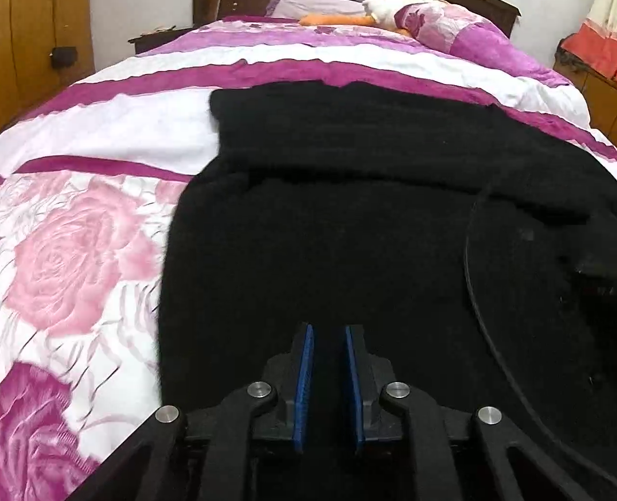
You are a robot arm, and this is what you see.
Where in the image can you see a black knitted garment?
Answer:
(353, 201)
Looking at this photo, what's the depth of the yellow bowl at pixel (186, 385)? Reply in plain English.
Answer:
I can't answer that: there isn't a yellow bowl in the photo.
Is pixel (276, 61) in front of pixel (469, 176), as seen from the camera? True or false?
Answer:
False.
